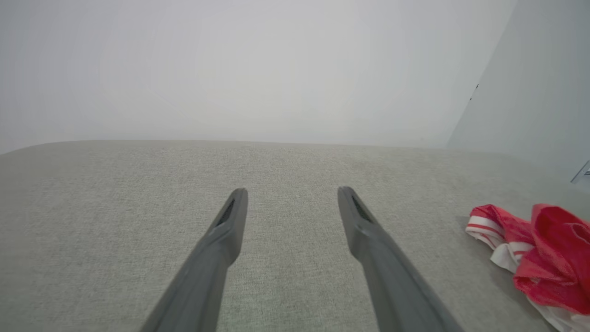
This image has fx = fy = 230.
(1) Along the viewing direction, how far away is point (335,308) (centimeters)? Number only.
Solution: 16.7
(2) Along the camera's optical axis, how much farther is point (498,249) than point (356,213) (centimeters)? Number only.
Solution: 13.2
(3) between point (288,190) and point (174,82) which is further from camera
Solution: point (174,82)
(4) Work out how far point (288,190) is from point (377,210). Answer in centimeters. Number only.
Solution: 10.6
